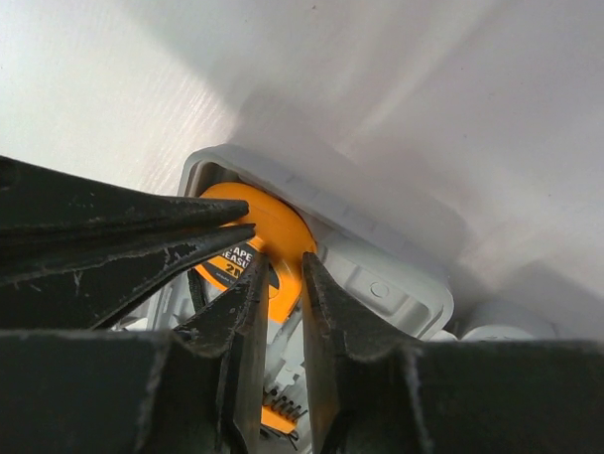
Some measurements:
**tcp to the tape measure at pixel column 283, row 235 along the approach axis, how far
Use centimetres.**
0.6 cm.

